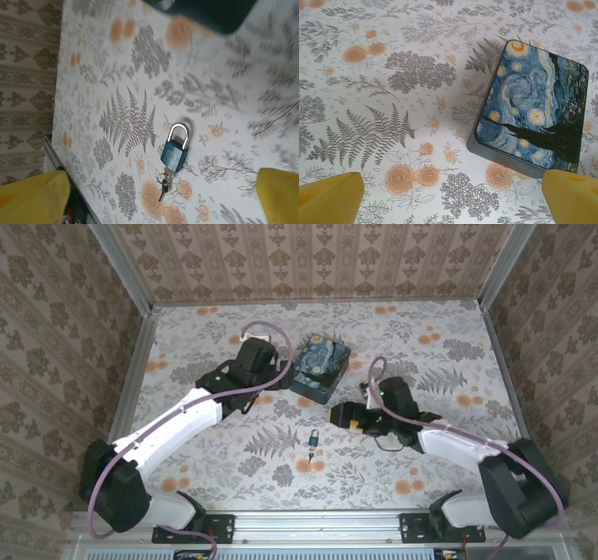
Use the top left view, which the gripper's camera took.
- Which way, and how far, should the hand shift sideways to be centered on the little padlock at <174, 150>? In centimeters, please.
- right: 1.4 centimeters
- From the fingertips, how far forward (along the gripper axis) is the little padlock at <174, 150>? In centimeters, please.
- 8.5 centimeters
